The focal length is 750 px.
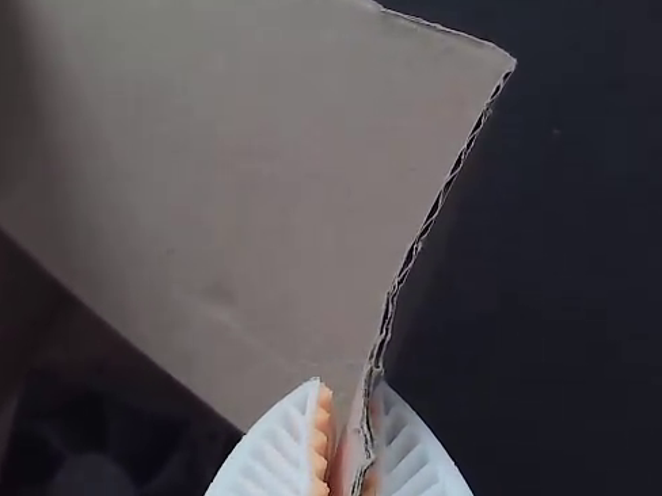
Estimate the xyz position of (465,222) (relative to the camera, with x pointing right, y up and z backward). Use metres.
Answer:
(0.059, 0.011, -0.322)

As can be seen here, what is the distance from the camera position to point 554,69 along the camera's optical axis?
347mm

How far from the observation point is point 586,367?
28.9cm

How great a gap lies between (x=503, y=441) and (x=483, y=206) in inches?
4.07

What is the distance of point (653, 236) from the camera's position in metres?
0.305

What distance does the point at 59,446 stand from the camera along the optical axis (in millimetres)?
303

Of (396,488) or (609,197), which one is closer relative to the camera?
(396,488)

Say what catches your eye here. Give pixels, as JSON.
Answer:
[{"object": "lid", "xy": [202, 174]}]

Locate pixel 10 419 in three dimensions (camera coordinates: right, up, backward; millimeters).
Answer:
(-151, -79, -314)

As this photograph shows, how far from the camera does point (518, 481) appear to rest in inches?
10.86

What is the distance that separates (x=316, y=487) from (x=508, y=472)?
0.578ft

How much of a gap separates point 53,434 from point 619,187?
0.914 ft

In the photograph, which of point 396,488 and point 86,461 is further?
point 86,461

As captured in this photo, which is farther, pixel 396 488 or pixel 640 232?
pixel 640 232

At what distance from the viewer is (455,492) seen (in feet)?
0.383

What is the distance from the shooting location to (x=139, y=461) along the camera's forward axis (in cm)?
29.4

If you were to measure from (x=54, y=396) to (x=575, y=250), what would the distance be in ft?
0.788

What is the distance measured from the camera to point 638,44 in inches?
13.61
